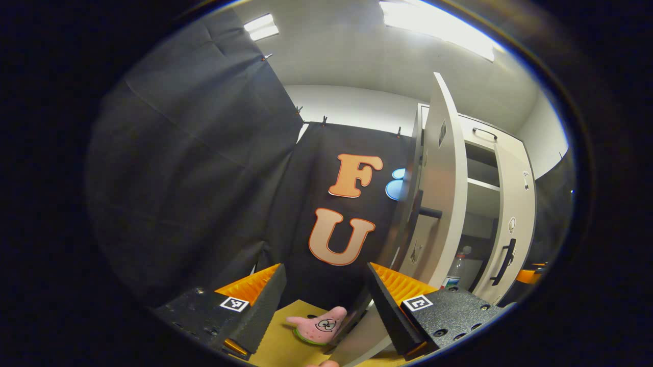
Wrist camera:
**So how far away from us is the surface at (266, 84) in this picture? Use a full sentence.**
The camera sees the surface at (266, 84) at a depth of 66 cm.

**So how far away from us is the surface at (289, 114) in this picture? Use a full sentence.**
The camera sees the surface at (289, 114) at a depth of 92 cm.

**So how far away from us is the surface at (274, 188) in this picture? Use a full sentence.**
The camera sees the surface at (274, 188) at a depth of 86 cm.

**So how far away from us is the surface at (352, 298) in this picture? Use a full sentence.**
The camera sees the surface at (352, 298) at a depth of 68 cm.

